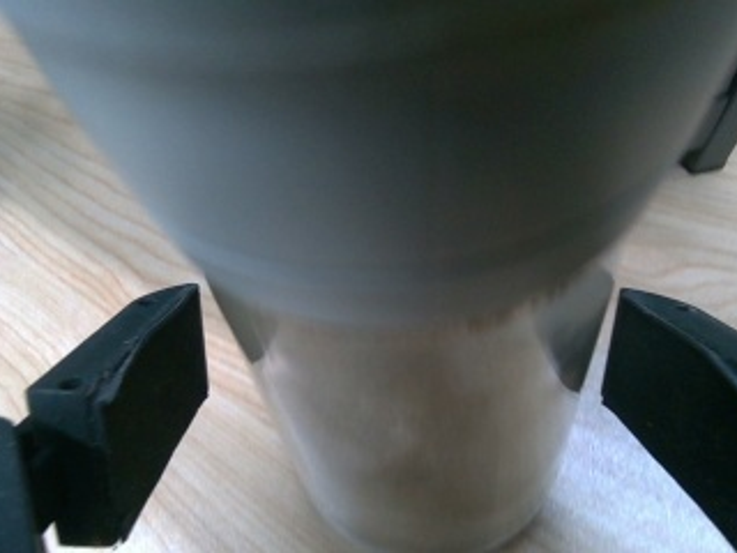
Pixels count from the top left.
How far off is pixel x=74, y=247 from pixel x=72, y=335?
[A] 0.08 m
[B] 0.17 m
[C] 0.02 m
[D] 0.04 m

D

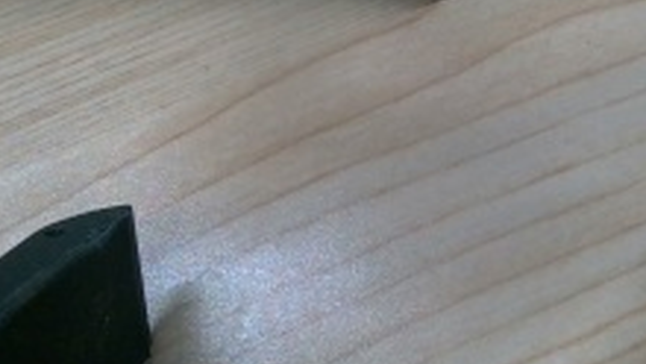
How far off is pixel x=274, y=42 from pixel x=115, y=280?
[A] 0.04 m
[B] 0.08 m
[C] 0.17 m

B

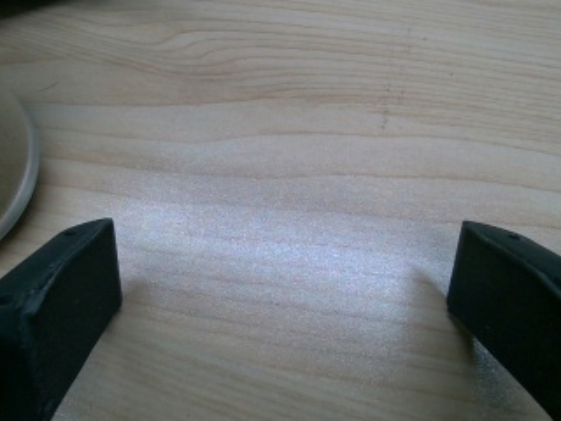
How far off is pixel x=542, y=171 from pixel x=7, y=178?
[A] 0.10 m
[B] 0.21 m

B

